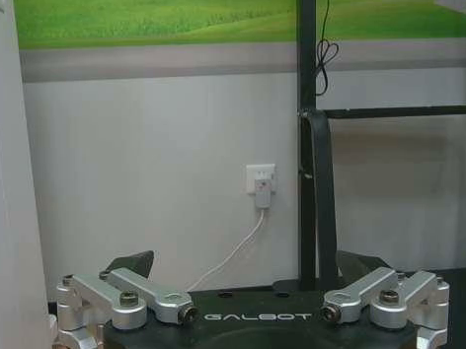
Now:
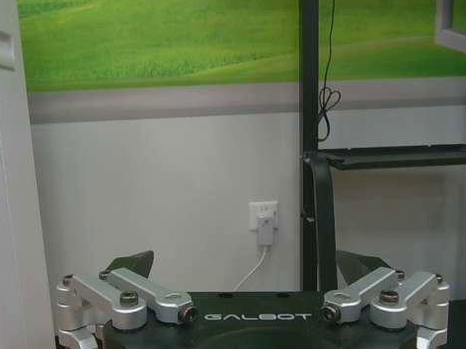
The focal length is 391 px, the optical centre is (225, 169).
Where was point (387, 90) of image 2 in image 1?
[386, 50]
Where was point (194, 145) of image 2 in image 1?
[190, 106]
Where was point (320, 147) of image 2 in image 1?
[318, 104]
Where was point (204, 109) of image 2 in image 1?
[200, 69]
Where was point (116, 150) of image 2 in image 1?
[111, 110]
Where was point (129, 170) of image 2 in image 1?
[124, 131]
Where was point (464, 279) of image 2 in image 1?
[464, 246]
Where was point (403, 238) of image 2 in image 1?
[402, 203]
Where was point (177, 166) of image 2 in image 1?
[172, 127]
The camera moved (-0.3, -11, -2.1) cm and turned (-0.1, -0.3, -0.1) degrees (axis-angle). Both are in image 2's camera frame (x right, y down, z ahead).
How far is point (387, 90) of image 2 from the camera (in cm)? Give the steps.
Match in image 1: (386, 50)
Lens distortion: small
With the camera's turn undone = (386, 50) rotated by (0.1, 0.3, 0.1) degrees = (389, 49)
Disparity in y = 49 - 90 = -41 px
Pixels from centre = 49 - 169 = -120 px
Depth = (focal length * move down - pixels from centre * move ahead) / disparity = (391 * (-11) - (-120) * (-2.1)) / (-41) = (-4301 - 252) / (-41) = -4553 / (-41) = 111.0 cm
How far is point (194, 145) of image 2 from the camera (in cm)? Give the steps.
Match in image 1: (190, 106)
Lens distortion: small
With the camera's turn undone = (190, 106) rotated by (0.1, 0.3, 0.1) degrees = (192, 105)
Disparity in y = 105 - 145 = -40 px
Pixels from centre = 105 - 169 = -64 px
Depth = (focal length * move down - pixels from centre * move ahead) / disparity = (391 * (-11) - (-64) * (-2.1)) / (-40) = (-4301 - 134.4) / (-40) = -4435.4 / (-40) = 110.9 cm
